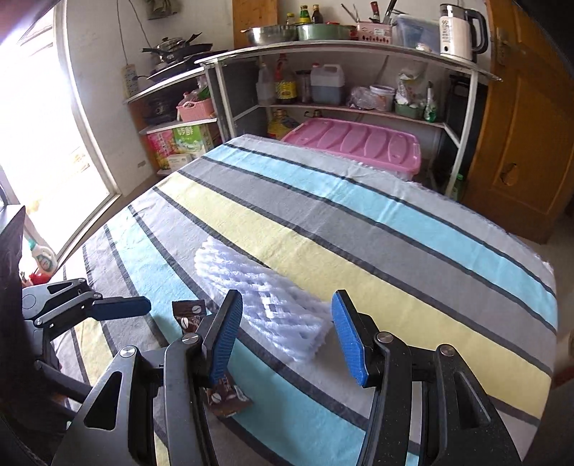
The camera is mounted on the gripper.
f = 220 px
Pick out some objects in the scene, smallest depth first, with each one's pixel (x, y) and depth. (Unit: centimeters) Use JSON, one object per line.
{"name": "brown coffee packet", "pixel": [226, 399], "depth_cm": 10.2}
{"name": "pink plastic storage box", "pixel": [398, 152], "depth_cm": 67.8}
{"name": "black frying pan", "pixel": [187, 63], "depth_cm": 70.4}
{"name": "white bucket", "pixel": [385, 95], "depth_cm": 78.5}
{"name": "white plastic jug", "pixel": [329, 75], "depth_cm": 80.5}
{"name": "clear plastic container", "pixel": [327, 81], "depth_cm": 83.3}
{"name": "pink plastic basket", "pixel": [203, 109], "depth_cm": 84.8}
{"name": "clear plastic container", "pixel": [302, 77], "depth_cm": 88.2}
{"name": "cooking oil bottle", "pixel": [285, 81], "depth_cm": 90.0}
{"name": "clear plastic container", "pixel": [266, 91], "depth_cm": 95.1}
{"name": "cooking oil bottle", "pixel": [281, 124], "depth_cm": 111.5}

